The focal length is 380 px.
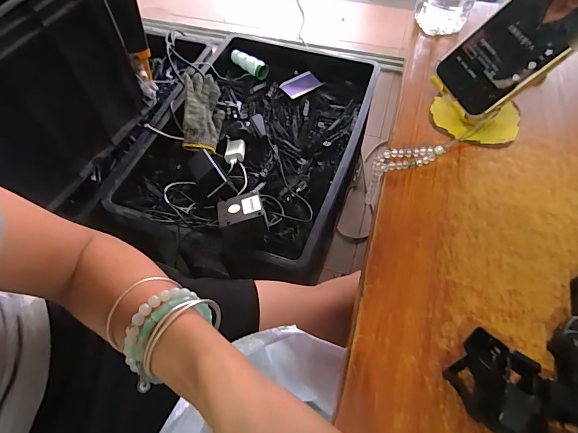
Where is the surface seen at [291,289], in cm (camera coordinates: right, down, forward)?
(0.3, 9.3, 48.4)

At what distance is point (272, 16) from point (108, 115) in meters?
1.09

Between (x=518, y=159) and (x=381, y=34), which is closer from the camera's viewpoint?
(x=518, y=159)

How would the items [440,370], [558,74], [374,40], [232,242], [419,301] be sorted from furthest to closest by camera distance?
1. [374,40]
2. [232,242]
3. [558,74]
4. [419,301]
5. [440,370]

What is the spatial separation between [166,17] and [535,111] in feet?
5.29

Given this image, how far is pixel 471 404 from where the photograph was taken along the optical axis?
254 millimetres

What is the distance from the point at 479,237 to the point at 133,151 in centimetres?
68.0

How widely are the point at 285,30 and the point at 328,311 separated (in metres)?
1.35

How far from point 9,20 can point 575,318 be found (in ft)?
2.40

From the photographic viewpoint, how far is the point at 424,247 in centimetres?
32.9

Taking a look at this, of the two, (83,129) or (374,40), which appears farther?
(374,40)

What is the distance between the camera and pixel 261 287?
0.48 meters

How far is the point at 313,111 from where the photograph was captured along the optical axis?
925 millimetres

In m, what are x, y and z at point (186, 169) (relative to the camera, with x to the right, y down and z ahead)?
(-0.218, -0.101, 0.810)

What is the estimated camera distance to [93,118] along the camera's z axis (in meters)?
0.72

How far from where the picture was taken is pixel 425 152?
38.1cm

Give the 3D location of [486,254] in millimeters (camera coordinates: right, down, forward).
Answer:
(170, 33, 326)

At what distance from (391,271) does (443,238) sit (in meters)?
0.06

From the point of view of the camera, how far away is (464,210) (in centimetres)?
35.3

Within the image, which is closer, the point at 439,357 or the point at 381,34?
the point at 439,357

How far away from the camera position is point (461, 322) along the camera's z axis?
0.962ft

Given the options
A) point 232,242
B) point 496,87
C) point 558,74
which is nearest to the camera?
point 496,87

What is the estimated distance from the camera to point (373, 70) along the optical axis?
36.59 inches
